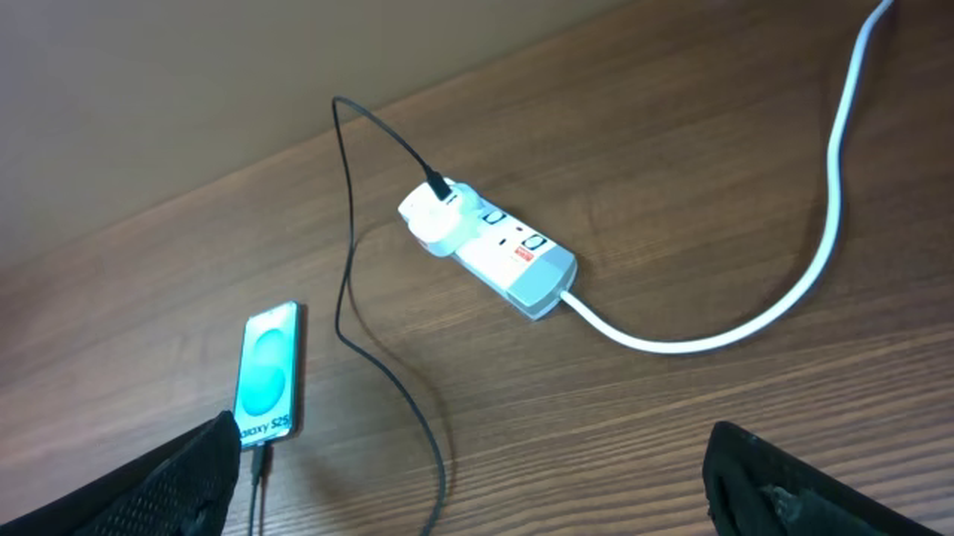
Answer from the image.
(1) Do you need to move left to be aligned with the white adapter near (462, 228)? Answer in JSON.
Solution: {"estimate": true}
(2) I need the approach-axis distance from the fingertips to the white adapter near (462, 228). Measure in m. Answer in JSON.
Solution: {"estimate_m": 0.351}
(3) Along the line the hand is pointing, how far ahead of the fingertips does the phone lie in m? Answer in JSON.
Solution: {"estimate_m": 0.302}
(4) Left or right of the claw is the phone? Answer in JSON.
Solution: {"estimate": "left"}
